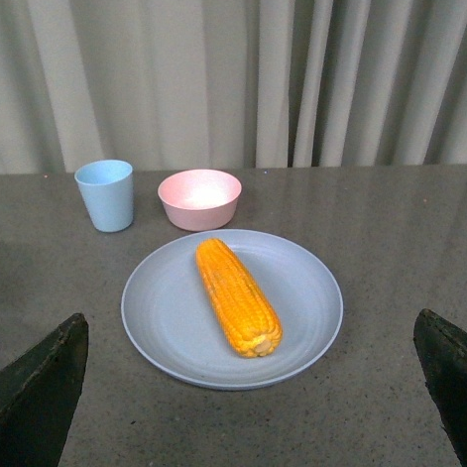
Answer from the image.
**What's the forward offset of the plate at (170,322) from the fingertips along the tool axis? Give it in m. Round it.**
Close to 0.23 metres.

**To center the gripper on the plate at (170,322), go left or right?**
I'd say left.

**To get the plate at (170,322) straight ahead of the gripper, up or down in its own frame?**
Go down.

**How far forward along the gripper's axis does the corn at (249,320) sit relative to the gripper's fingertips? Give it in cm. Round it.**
Approximately 19 centimetres.

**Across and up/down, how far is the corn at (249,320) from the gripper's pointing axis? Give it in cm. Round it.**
It's 2 centimetres right and 17 centimetres down.

